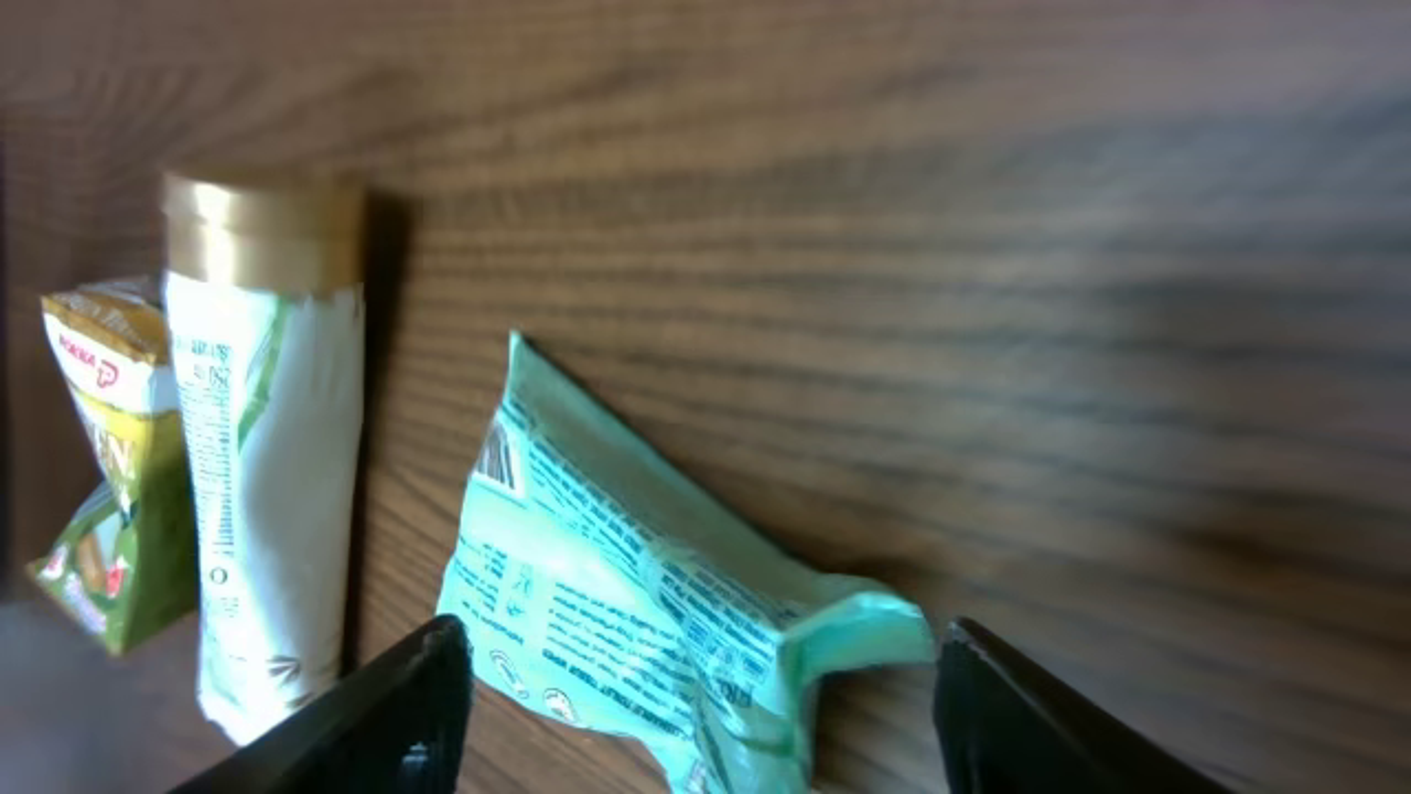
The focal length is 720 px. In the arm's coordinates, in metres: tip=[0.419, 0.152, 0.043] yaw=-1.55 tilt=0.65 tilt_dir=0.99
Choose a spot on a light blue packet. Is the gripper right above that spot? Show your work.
Light blue packet: pixel (658, 631)
Going straight down, the gripper lands at: (849, 552)
Error right in the image ≈ -0.029 m
Error up in the image ≈ -0.014 m
Image right, in the arm's axes = (cos(yaw), sin(yaw)) = (cos(-1.55), sin(-1.55)) = (0.021, -1.000)
Image up, in the arm's axes = (-sin(yaw), cos(yaw)) = (1.000, 0.021)
Move = error right × image right + error up × image up = -0.029 × (0.021, -1.000) + (-0.014) × (1.000, 0.021) = (-0.015, 0.029) m
Target = tip + move = (0.419, 0.152) + (-0.015, 0.029) = (0.404, 0.181) m
Distance to move = √((-0.015)² + 0.029²) = 0.033 m
Lined up (within 0.02 m)? 0.033 ≥ 0.02, so no
